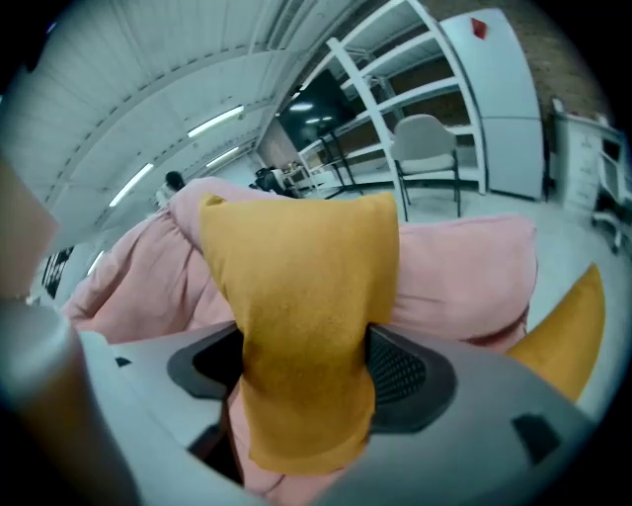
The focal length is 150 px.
(1) Now find how far pixel <290, 191> is from pixel <175, 226>.
[1] 370 cm
[2] 806 cm
Solution: [1]
(2) Need the closer of pixel <431, 156> and pixel <363, 159> to the camera.
[1] pixel <363, 159>
[2] pixel <431, 156>
Solution: [2]
(3) Work out how far pixel <425, 149> is from pixel <375, 154>.
[1] 390 cm
[2] 837 cm
[3] 1798 cm
[4] 182 cm
Solution: [4]
(4) Using depth, how far is pixel <363, 159> from pixel <363, 158>? Use cm.
Solution: 2 cm.
